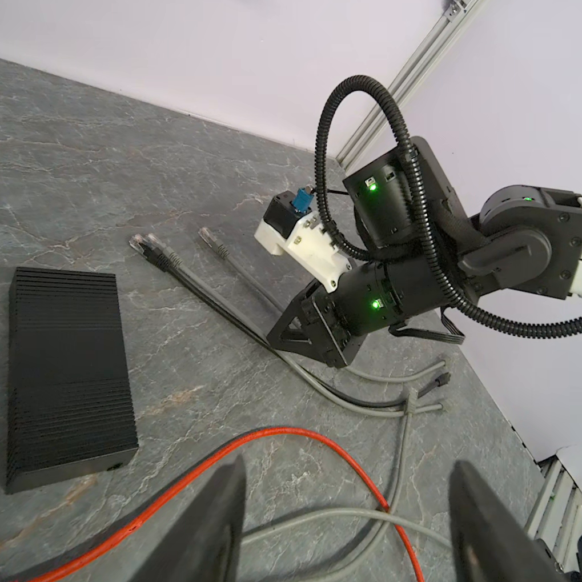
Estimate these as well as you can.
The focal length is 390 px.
Q: Looking down from my wrist, is the black ribbed box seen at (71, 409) off to my left? Return a boolean.
A: true
Q: Would the hand remain short of the black ribbed box following a 0.09 m forward move along its axis? Return a boolean.
A: true
